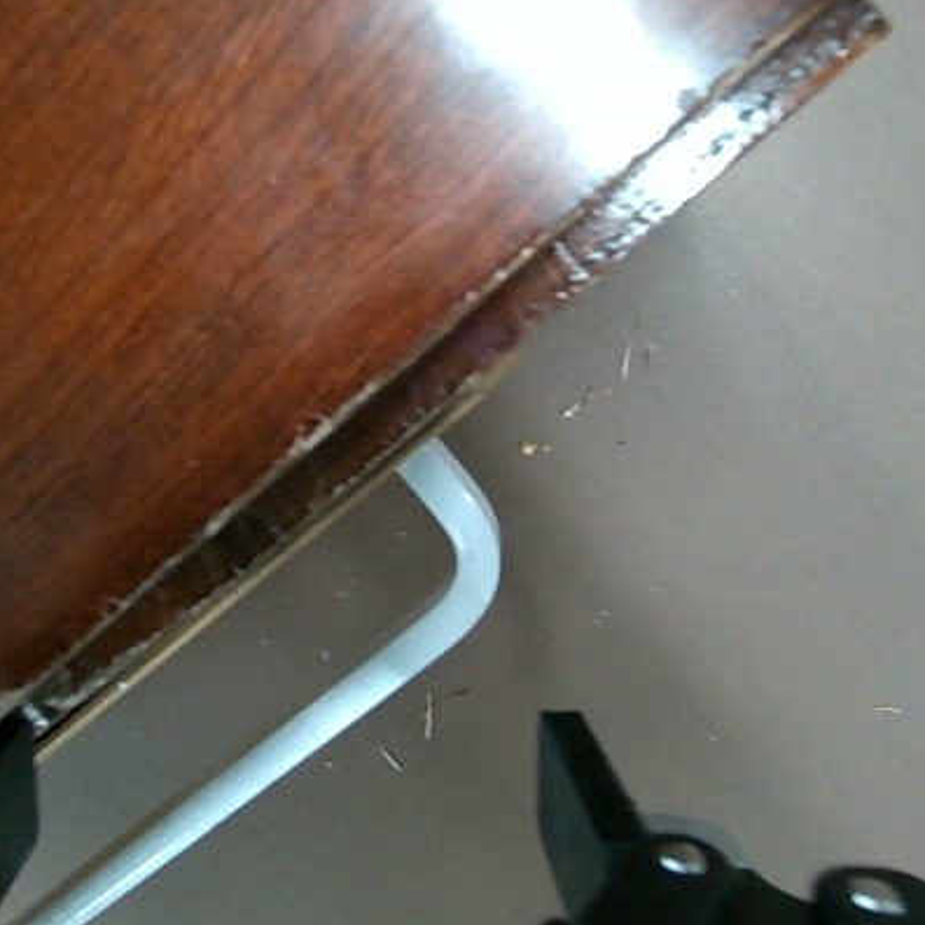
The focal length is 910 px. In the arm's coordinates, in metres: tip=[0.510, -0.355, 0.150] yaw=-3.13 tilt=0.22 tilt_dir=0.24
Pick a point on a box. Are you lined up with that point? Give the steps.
Box: pixel (52, 178)
Going straight down, the gripper lands at: (405, 511)
Gap right in the image: about -0.012 m
Gap up in the image: about 0.096 m
Image right, in the arm's axes = (cos(yaw), sin(yaw)) = (cos(-3.13), sin(-3.13)) = (-1.000, -0.012)
Image up, in the arm's axes = (-sin(yaw), cos(yaw)) = (0.012, -1.000)
Move = gap right * image right + gap up * image up = -0.012 * (-1.000, -0.012) + 0.096 * (0.012, -1.000) = (0.013, -0.096) m
New position = tip + move = (0.510, -0.355) + (0.013, -0.096) = (0.523, -0.451) m
Length of the move = sqrt(0.013^2 + (-0.096)^2) = 0.097 m
Lined up (within 0.02 m)? 0.097 >= 0.02, so no
